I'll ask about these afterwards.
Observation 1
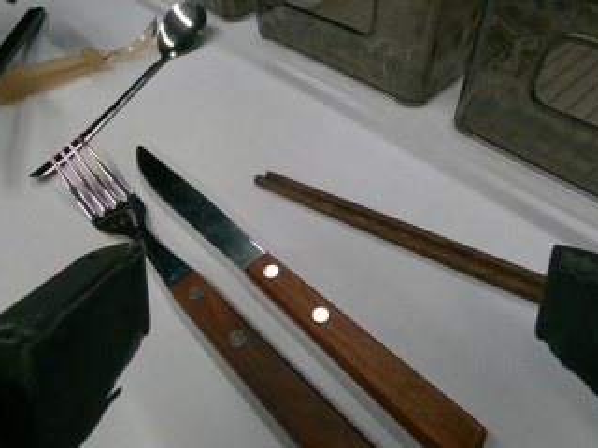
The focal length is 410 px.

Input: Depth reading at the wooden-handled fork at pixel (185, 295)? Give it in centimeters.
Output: 15.3
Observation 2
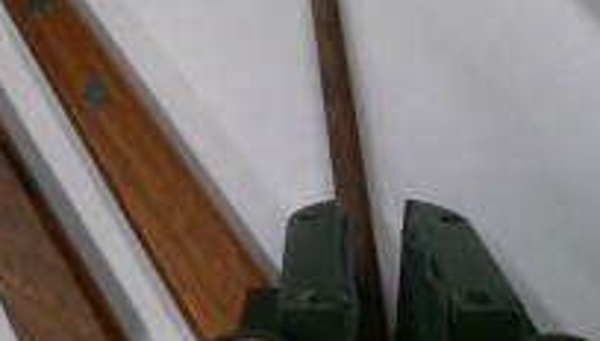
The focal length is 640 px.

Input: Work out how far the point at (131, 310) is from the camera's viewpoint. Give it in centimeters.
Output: 11.9
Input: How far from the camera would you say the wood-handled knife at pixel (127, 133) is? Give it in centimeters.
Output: 12.4
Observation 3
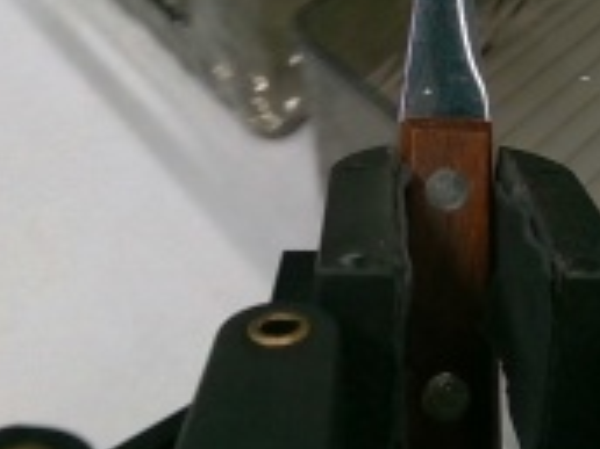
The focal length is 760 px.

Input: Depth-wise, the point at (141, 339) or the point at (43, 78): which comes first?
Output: point at (141, 339)
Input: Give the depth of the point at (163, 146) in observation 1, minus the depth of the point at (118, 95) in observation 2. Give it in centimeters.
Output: 9.9
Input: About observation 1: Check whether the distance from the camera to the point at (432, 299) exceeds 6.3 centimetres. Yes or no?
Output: Yes.
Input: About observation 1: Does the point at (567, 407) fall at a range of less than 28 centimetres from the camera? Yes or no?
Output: Yes.
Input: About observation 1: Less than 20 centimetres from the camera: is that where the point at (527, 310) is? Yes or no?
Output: Yes.
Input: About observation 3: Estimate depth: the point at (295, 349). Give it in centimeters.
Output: 6.7
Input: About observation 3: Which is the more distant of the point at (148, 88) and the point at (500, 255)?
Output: point at (148, 88)
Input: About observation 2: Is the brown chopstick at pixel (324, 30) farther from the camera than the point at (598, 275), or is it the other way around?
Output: brown chopstick at pixel (324, 30)
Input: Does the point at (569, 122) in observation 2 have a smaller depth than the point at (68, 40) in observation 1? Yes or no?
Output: Yes.
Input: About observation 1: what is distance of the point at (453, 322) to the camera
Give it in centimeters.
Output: 14.6
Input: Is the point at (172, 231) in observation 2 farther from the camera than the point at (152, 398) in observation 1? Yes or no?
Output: No.
